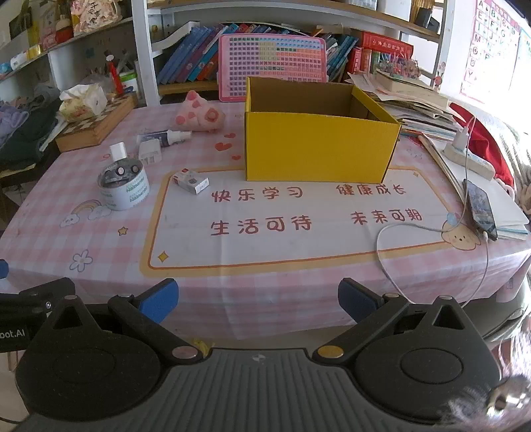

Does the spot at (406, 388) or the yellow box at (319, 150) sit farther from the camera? yellow box at (319, 150)
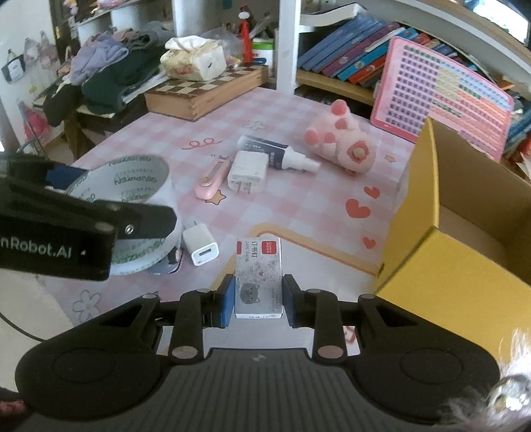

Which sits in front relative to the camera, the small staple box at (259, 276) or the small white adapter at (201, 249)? small staple box
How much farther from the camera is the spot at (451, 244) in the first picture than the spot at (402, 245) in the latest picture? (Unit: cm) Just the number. 13.1
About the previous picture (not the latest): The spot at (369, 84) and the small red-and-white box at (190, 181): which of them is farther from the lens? spot at (369, 84)
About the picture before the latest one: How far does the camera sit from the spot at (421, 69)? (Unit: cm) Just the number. 61.6
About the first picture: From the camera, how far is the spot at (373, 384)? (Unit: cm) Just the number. 4.2
